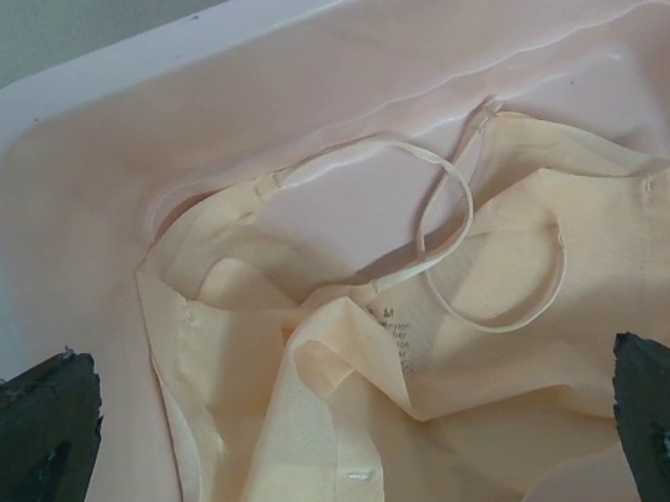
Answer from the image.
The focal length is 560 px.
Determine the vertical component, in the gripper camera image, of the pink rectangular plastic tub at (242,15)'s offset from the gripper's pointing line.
Up 4.9cm.
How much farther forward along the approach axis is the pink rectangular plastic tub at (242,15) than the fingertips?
6.7cm.
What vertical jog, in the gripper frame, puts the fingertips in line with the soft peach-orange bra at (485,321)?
Down 9.7cm.
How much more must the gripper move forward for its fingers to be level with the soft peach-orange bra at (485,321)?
13.2cm.
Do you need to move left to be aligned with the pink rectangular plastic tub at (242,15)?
Yep.
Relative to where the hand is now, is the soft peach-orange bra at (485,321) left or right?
Right.
